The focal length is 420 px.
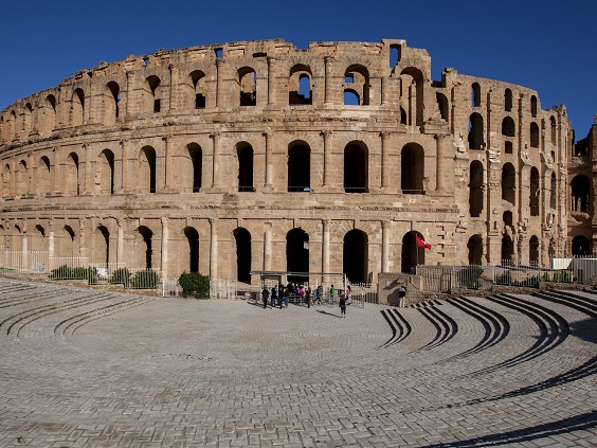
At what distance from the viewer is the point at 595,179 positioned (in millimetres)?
37145

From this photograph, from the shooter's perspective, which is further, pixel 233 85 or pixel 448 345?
pixel 233 85

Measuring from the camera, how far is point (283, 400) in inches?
297

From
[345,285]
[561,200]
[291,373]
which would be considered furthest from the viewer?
[561,200]

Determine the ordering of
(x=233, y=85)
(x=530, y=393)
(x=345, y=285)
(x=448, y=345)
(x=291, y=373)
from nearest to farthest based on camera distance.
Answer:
(x=530, y=393) → (x=291, y=373) → (x=448, y=345) → (x=345, y=285) → (x=233, y=85)

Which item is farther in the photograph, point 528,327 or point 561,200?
point 561,200

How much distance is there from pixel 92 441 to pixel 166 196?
22730mm

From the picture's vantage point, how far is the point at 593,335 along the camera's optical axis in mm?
10944

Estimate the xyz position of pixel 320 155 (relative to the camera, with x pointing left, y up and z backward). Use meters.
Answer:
(-1.33, 4.22, -25.63)

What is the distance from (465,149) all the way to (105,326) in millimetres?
25668

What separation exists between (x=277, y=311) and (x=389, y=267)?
8.42m

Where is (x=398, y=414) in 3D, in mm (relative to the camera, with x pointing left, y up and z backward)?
(-1505, -2865, -6274)

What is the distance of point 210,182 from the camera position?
87.3 ft

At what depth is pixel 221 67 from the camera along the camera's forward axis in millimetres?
26698

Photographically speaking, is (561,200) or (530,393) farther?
(561,200)

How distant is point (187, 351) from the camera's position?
12572 mm

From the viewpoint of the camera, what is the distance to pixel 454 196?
1068 inches

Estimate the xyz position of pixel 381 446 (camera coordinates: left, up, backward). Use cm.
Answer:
(-104, -277, -521)

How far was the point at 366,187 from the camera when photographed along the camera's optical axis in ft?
84.7

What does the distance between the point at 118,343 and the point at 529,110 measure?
33.4 meters

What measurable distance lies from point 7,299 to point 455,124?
28.2 meters

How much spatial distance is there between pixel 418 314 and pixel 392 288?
3.02 m

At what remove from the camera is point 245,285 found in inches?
1036
